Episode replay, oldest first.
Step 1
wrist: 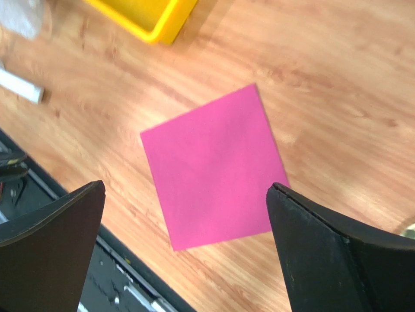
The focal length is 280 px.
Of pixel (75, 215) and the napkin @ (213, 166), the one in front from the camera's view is pixel (75, 215).
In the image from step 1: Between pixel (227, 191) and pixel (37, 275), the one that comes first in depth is pixel (37, 275).
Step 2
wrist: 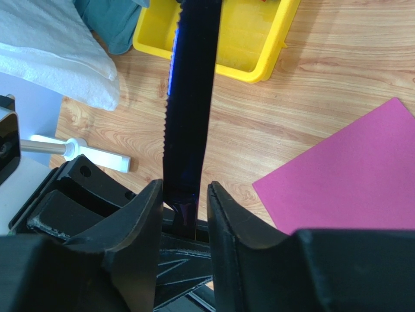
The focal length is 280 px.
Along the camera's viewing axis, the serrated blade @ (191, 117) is 12cm out.
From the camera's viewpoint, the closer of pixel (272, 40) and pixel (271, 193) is pixel (272, 40).
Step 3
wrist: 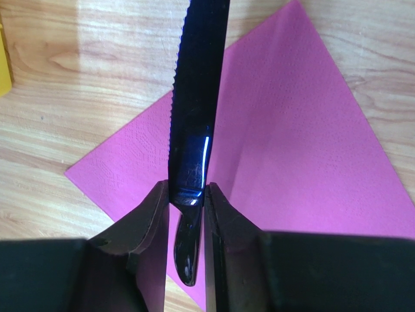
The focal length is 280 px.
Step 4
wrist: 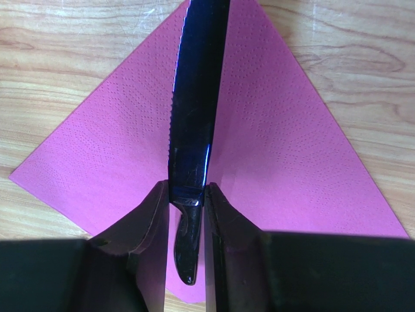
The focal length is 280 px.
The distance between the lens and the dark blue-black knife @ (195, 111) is 12cm.
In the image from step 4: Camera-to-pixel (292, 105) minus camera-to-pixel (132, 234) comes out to 5cm.
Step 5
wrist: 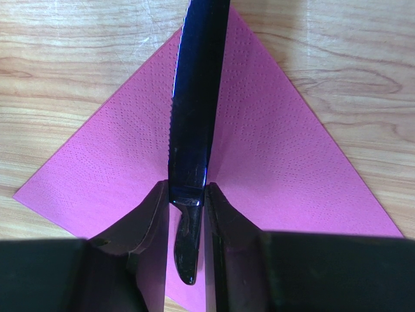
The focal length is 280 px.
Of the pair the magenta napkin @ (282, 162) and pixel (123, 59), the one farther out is the magenta napkin @ (282, 162).
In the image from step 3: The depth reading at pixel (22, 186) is 24cm.
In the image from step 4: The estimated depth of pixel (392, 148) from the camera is 13cm.
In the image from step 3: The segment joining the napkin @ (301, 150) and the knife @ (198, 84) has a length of 8cm.
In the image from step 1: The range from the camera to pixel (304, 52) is 37cm.
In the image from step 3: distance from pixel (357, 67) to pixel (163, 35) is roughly 10cm
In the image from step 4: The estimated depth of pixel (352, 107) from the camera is 12cm.
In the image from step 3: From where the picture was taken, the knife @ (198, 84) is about 11cm away.
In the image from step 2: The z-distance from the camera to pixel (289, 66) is 39cm.
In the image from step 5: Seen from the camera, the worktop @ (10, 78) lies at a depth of 13cm.
